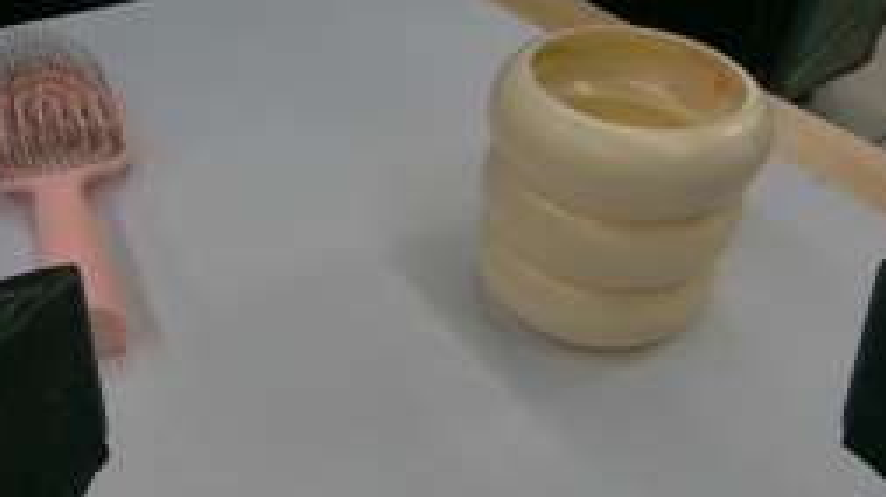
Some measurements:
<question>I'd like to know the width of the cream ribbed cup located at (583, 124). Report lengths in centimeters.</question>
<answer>9.2 cm or so.</answer>
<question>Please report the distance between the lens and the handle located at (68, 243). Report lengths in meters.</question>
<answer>0.305 m or so.</answer>
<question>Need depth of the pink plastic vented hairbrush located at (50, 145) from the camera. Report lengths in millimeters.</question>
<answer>The depth is 364 mm.</answer>
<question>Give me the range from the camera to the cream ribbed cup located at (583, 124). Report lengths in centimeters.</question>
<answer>24.9 cm, roughly.</answer>
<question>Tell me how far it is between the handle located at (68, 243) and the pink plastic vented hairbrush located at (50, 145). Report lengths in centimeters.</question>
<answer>It's about 8.7 cm.</answer>
